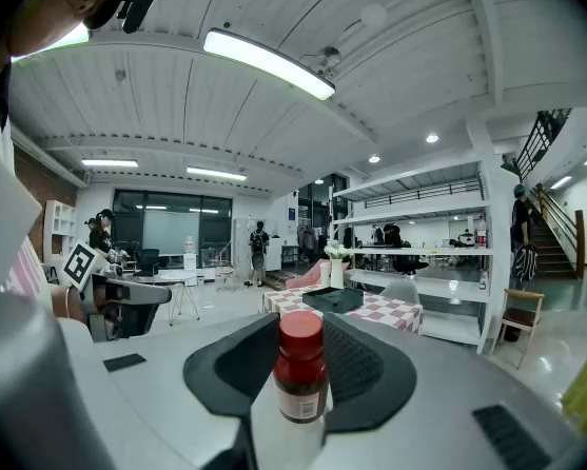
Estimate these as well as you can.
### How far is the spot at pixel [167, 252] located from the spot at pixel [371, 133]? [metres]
Around 5.628 m.

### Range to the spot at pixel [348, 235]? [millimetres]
Around 3139 mm.

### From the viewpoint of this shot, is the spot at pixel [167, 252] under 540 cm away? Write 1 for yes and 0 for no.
1

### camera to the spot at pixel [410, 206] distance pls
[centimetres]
Around 572.1 cm.

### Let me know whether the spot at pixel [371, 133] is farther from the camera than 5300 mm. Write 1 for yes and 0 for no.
0

